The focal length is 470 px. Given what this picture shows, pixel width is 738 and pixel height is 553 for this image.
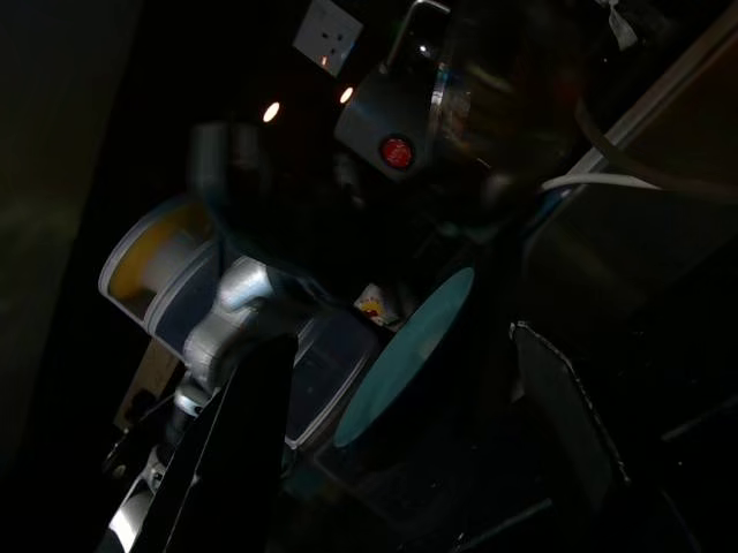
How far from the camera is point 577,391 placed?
3.13 inches

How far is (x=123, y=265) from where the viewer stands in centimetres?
73.6

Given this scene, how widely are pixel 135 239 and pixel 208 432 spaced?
2.403ft

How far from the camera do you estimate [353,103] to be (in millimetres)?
618

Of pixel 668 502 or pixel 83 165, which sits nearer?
pixel 668 502

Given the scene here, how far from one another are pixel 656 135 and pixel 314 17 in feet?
1.754

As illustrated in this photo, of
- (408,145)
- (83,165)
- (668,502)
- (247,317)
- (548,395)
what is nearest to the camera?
(668,502)

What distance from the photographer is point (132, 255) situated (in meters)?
0.736

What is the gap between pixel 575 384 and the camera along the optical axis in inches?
3.16

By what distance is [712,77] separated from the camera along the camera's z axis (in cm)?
40.5

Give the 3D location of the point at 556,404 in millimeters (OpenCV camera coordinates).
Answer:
(34, 25, 84)

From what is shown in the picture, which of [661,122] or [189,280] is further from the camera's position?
[189,280]

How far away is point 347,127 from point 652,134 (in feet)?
1.163

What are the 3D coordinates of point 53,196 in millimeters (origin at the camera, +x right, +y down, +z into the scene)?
(-564, -126, 865)

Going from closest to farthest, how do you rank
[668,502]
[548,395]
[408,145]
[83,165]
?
[668,502]
[548,395]
[408,145]
[83,165]

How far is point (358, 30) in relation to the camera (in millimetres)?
716

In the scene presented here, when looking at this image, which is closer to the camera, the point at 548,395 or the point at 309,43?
the point at 548,395

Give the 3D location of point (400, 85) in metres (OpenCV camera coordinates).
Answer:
(0.047, -0.236, 0.621)

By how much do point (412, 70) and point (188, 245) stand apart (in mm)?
432

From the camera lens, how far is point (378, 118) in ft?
2.030

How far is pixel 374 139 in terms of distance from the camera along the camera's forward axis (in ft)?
2.053

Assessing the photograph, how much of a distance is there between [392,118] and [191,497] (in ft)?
1.962

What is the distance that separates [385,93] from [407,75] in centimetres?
4.3
